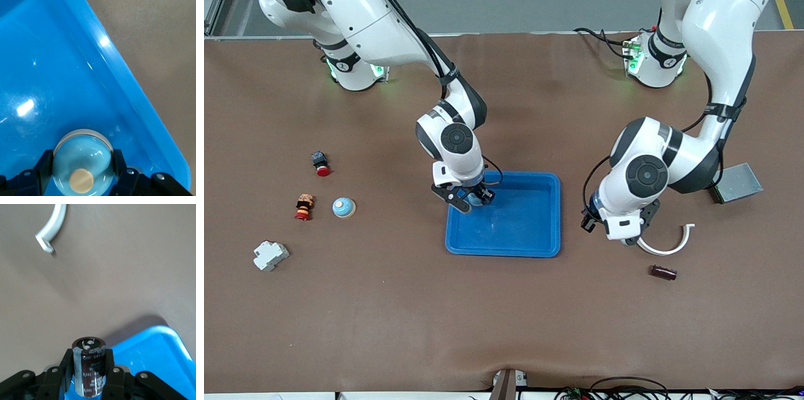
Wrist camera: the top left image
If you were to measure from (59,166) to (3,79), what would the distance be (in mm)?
101

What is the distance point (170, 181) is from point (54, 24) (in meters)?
0.159

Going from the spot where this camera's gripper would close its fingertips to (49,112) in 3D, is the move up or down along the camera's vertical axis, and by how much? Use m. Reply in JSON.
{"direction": "up", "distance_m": 0.045}

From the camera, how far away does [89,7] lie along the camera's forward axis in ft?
0.405

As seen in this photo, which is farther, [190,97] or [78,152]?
[190,97]

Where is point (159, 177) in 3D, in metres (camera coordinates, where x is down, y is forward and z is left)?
(0.052, 0.104, -0.041)

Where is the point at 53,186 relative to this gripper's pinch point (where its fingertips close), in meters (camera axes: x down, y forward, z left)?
(0.038, 0.008, 0.034)

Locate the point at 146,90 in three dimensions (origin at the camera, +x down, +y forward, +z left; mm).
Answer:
(-8, 164, -49)

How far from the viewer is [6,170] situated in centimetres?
16.8

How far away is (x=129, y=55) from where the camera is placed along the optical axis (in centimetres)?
15.9

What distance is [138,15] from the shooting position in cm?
15.5

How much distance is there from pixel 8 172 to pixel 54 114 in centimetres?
8.5

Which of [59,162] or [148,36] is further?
[148,36]

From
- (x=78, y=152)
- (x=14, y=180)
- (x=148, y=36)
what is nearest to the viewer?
(x=14, y=180)

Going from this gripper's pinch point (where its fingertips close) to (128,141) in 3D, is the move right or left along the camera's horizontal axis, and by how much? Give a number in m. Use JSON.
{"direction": "right", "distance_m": 0.048}

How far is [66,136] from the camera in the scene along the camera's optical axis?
0.152 metres

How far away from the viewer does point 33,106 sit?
0.159 metres

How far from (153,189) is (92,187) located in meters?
0.052

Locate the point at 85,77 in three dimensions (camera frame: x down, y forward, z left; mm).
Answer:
(-20, 156, 13)

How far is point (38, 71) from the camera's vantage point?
0.154m

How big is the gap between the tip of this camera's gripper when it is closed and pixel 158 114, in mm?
90

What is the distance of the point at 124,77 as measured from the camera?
130 mm

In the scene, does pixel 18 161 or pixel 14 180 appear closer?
pixel 14 180

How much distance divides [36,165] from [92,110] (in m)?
0.071

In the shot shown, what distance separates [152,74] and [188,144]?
86mm

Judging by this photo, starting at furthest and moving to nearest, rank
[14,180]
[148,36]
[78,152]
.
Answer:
1. [148,36]
2. [78,152]
3. [14,180]

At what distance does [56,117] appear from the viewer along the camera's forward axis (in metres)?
0.162
